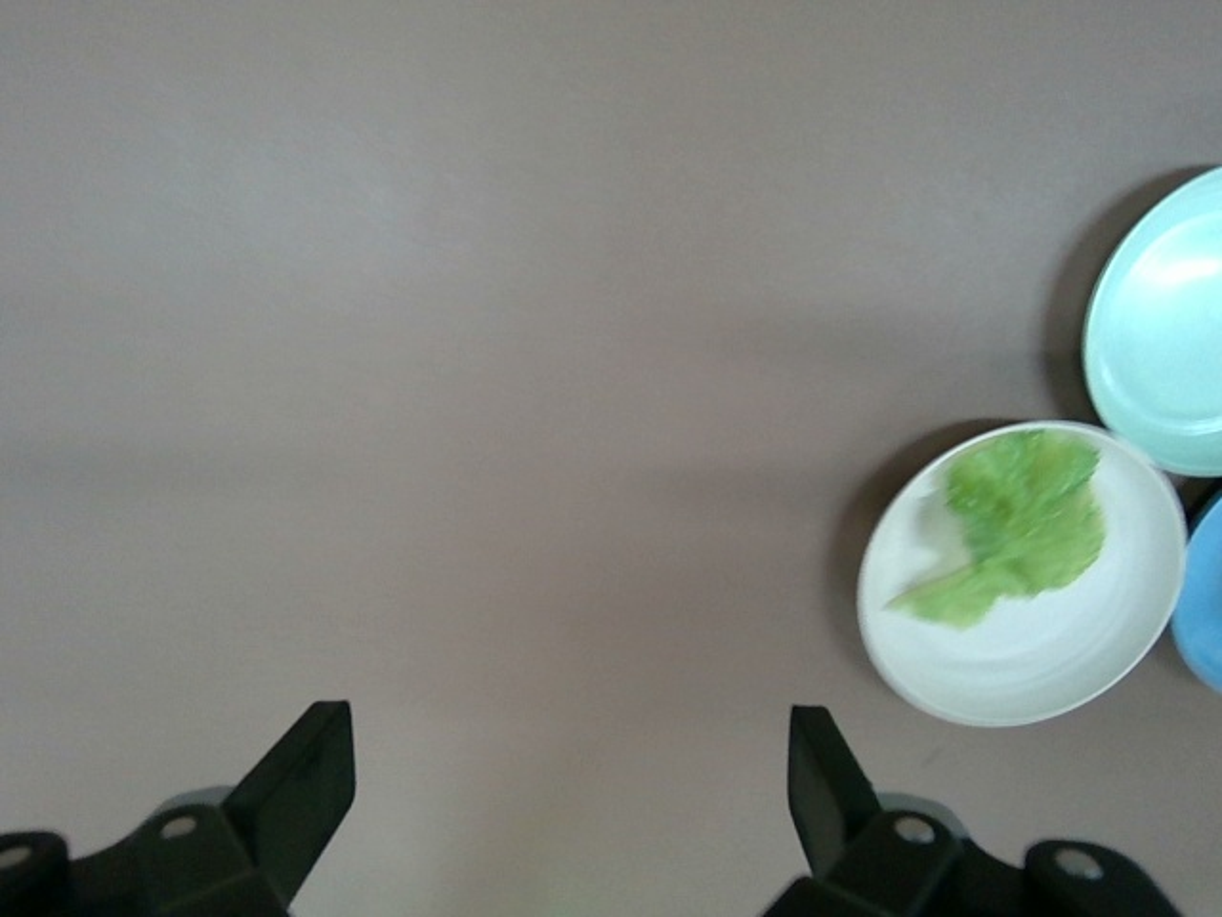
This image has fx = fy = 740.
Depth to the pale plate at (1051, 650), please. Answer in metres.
about 0.542 metres

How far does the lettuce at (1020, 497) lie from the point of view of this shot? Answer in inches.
about 19.7 inches

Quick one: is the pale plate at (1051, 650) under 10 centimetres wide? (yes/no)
no

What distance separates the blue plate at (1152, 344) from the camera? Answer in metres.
about 0.487 metres

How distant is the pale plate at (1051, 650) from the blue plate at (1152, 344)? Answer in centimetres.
about 22.6 centimetres

